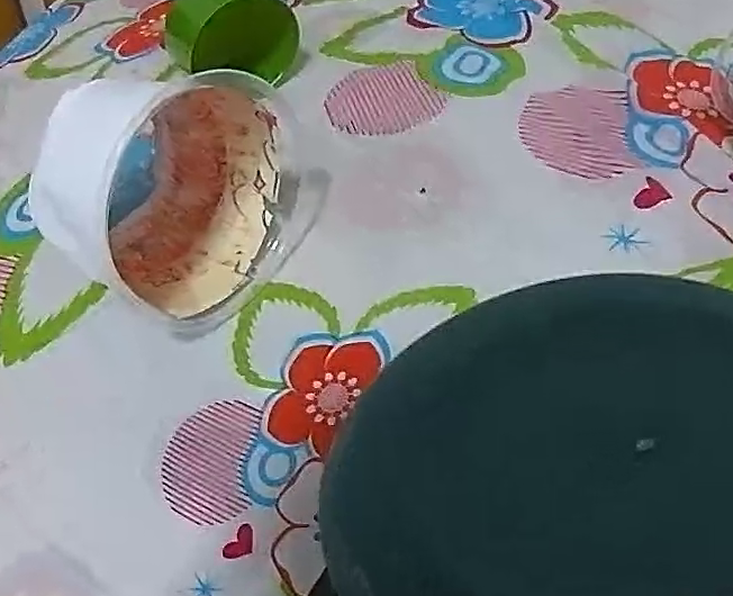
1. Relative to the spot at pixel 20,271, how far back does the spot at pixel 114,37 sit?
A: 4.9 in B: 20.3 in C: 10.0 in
A
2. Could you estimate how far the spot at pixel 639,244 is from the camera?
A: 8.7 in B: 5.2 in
A
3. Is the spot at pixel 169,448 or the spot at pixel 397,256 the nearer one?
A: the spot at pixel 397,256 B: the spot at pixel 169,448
B
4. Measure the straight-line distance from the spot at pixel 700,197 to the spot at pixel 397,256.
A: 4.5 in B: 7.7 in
A
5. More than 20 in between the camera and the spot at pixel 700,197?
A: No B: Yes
A
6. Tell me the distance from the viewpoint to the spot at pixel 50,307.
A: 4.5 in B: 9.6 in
B
